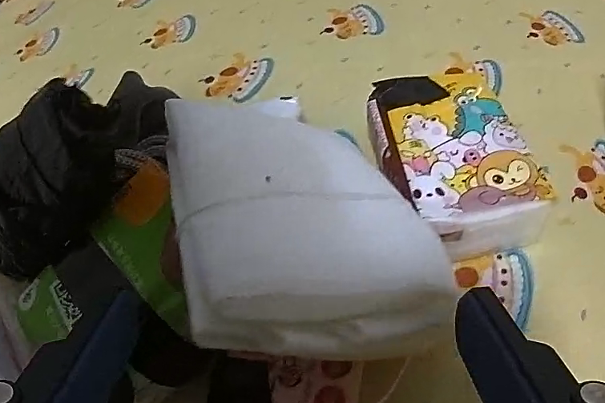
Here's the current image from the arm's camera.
**Question:** Tell which is farther away: the white cloth at pixel (x=305, y=253) or the yellow printed box.
**Answer:** yellow printed box

**Question:** Quick check: width of the white cloth at pixel (x=305, y=253)? [m] Leave out the unit.
**Answer:** 0.067

